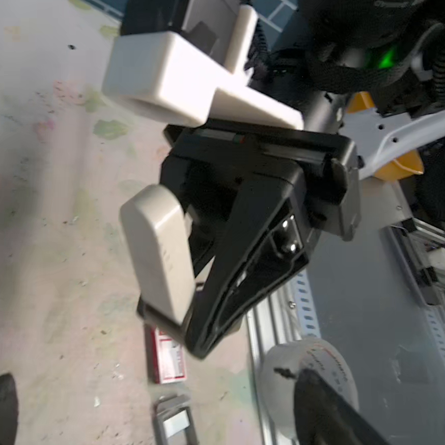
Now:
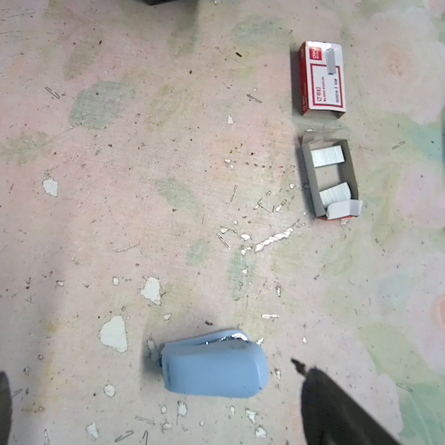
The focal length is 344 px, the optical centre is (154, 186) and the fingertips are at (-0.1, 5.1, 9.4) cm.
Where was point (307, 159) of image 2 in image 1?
[161, 429]
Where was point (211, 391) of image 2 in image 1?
out of view
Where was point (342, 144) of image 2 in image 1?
[186, 408]
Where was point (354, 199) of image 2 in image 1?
out of view
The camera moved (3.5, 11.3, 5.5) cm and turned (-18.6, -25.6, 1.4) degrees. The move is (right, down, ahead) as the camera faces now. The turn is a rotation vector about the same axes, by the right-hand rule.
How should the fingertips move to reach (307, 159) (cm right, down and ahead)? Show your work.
In image 1: (161, 429)
Lens distortion: small, but non-square pixels can throw off triangulation
Depth ≈ 25.2 cm
Right of the camera ≈ 11.3 cm
Down from the camera ≈ -1.8 cm
Offset = (right, down, depth) - fingertips = (11.3, -1.8, 25.2) - (-0.1, 5.1, 9.4) = (11.4, -6.9, 15.8) cm
Would closing now pinch that exact spot? no
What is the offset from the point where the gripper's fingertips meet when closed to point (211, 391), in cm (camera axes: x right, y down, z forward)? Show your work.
In image 1: out of view, so can't triangulate
Depth ≈ 18.8 cm
Right of the camera ≈ 3.1 cm
Down from the camera ≈ 10.4 cm
Offset = (right, down, depth) - fingertips = (3.1, 10.4, 18.8) - (-0.1, 5.1, 9.4) = (3.2, 5.3, 9.4) cm
Would closing now pinch that exact spot? no
